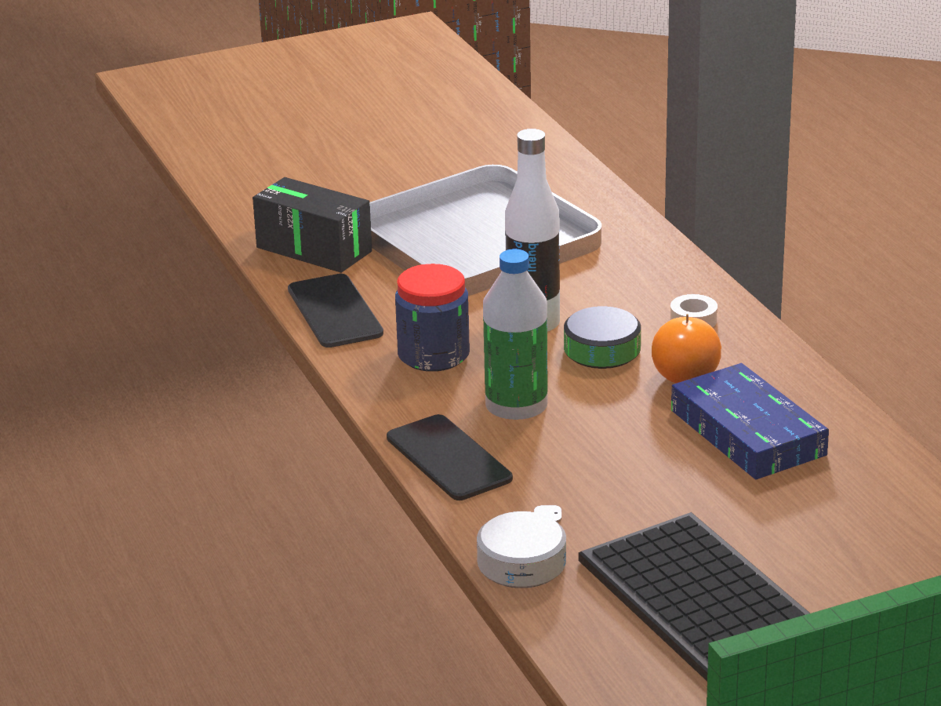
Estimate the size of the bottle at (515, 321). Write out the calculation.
Actual span: about 18.4 cm
Endpoints: (515, 249), (515, 419)
Span in the image = 419 - 249 = 170 px
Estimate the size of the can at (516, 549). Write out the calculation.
Actual span: about 8.4 cm
Endpoints: (477, 549), (565, 549)
Span in the image = 565 - 477 = 88 px
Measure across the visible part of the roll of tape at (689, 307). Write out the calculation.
Actual span: about 5.3 cm
Endpoints: (670, 304), (716, 313)
Span in the image = sqrt((716 - 670)^2 + (313 - 304)^2) = 47 px
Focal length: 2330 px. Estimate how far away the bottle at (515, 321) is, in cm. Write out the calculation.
Depth = focal length * actual span / span in the image = 2330 * 18.4 / 170 = 252.2 cm
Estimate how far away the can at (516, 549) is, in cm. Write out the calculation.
Depth = focal length * actual span / span in the image = 2330 * 8.4 / 88 = 222.4 cm
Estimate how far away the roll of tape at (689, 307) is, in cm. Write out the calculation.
Depth = focal length * actual span / span in the image = 2330 * 5.3 / 47 = 262.7 cm
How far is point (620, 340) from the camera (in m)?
2.531
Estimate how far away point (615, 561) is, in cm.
220.5
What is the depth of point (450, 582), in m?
3.614
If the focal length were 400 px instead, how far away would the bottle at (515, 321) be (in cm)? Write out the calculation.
Depth = focal length * actual span / span in the image = 400 * 18.4 / 170 = 43.3 cm
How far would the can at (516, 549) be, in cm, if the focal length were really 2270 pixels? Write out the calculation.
Depth = focal length * actual span / span in the image = 2270 * 8.4 / 88 = 216.7 cm
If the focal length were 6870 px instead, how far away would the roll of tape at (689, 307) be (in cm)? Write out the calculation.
Depth = focal length * actual span / span in the image = 6870 * 5.3 / 47 = 774.7 cm
